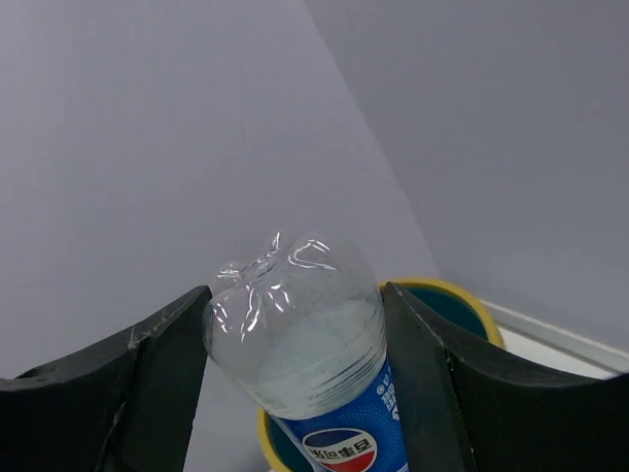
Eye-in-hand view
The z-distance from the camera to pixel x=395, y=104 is 24.0 in.
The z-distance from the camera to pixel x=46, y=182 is 20.3 in.
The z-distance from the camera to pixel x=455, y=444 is 2.9 in.
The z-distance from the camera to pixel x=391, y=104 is 24.2 in.
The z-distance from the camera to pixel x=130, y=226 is 22.4 in.
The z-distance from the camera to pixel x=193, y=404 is 4.8 in.
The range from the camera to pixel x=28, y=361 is 21.0 in.
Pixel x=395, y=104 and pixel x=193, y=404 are 22.4 in apart.
